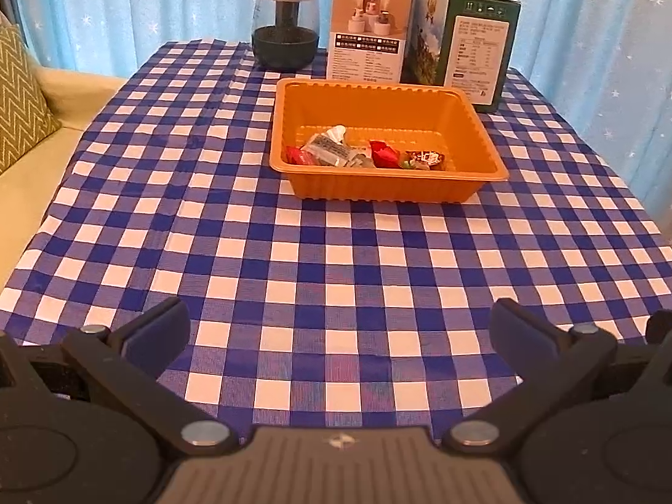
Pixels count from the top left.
Would the green milk carton box at [463, 24] sit on the left once the photo is rotated through 180 degrees?

Yes

Which way, left or right, is the correct direction to pan the camera to centre the green milk carton box at [463, 24]?

Right

